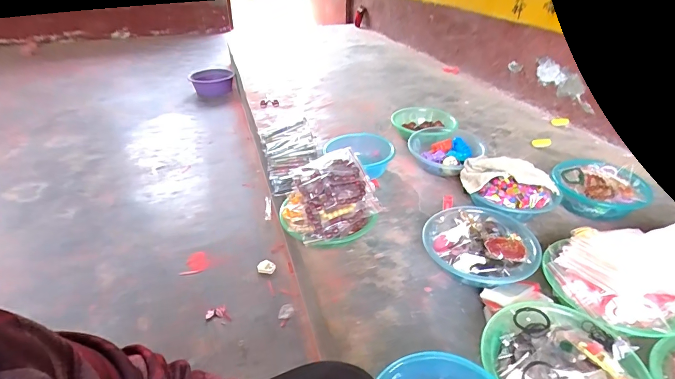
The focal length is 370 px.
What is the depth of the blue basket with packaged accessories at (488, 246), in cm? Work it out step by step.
Edges: (421, 229), (540, 263)
Actual span ≈ 27.9 cm
Span in the image = √((540 − 421)² + (263 − 229)²) = 124 px
Depth = focal length × actual span / span in the image = 370 × 27.9 / 124 = 83.2 cm
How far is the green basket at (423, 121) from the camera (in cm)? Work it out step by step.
Edges: (393, 126), (450, 114)
Actual span ≈ 21.2 cm
Span in the image = √((450 − 393)² + (126 − 114)²) = 58 px
Depth = focal length × actual span / span in the image = 370 × 21.2 / 58 = 135.2 cm
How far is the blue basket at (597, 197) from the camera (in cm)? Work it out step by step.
Edges: (550, 173), (652, 201)
Actual span ≈ 29.1 cm
Span in the image = √((652 − 550)² + (201 − 173)²) = 106 px
Depth = focal length × actual span / span in the image = 370 × 29.1 / 106 = 101.6 cm
